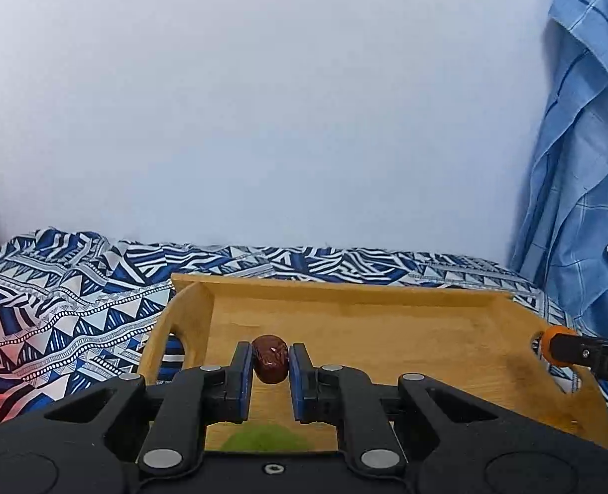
- When you look at this picture and think about how far things are from the camera, which would you say is nearer, the wooden tray located at x=375, y=326 or the green fruit located at x=266, y=438?
a) the green fruit
b) the wooden tray
- a
- Depth of the point at x=379, y=244 from the viewer?
a) 22.9in
b) 58.9in
c) 36.8in
- a
- In terms of depth, which comes first from the camera: the point at x=157, y=452 or the point at x=340, y=188?
a) the point at x=340, y=188
b) the point at x=157, y=452
- b
- The point at x=340, y=244 — depth?
a) 22.3in
b) 46.3in
c) 10.8in
- a
